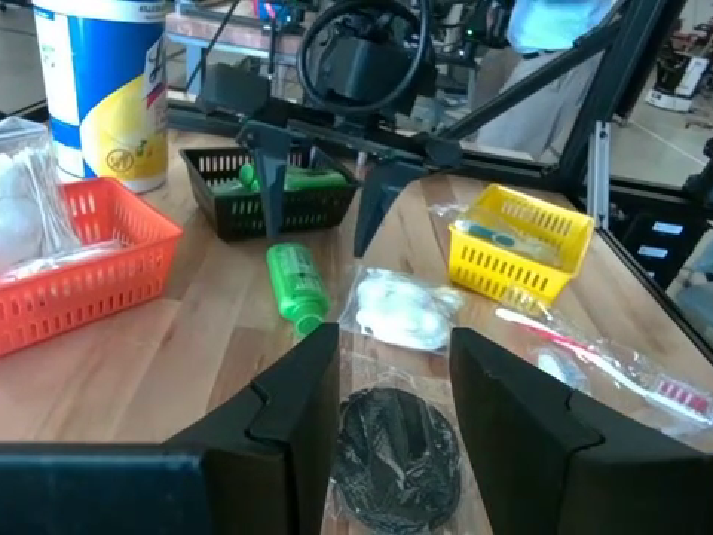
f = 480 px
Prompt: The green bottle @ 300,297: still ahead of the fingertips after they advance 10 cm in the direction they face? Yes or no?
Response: yes

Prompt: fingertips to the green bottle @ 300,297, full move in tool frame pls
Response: 49 mm to the left / 83 mm down / 229 mm forward

